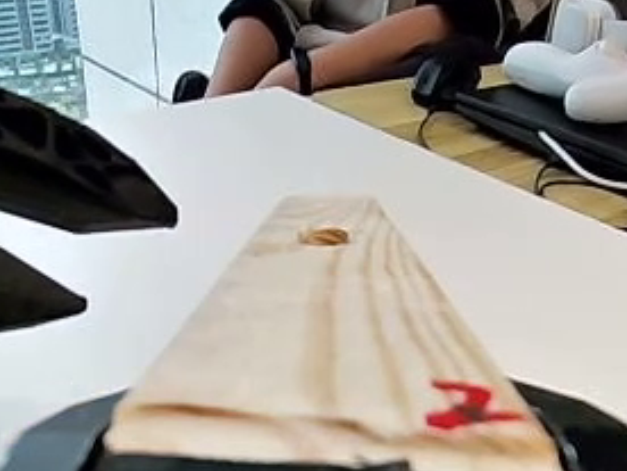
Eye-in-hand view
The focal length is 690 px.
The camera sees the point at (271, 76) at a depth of 94.7 centimeters.
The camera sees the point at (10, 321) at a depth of 21.8 centimeters.
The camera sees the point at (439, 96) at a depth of 68.5 centimeters.
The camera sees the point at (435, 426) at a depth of 7.8 centimeters.
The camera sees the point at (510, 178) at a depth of 55.2 centimeters.
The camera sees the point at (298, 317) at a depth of 10.8 centimeters.
